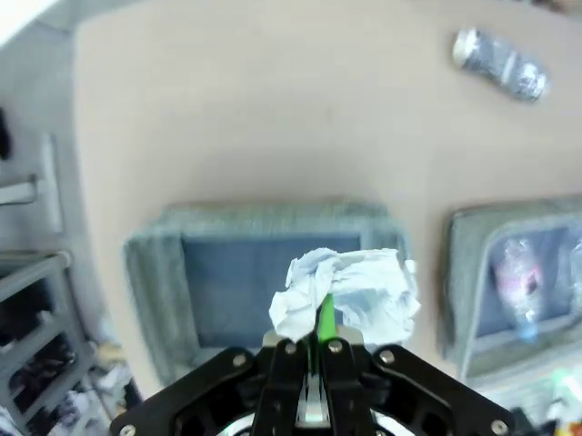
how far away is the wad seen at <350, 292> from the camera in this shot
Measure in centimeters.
About 13.9 centimeters
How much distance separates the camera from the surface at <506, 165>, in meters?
About 0.343 meters
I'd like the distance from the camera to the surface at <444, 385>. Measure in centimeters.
About 8.6 centimeters
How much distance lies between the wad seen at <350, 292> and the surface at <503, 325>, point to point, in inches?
About 15.1 inches
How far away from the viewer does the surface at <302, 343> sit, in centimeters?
About 11.2 centimeters
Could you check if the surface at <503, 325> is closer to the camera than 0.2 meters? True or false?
False
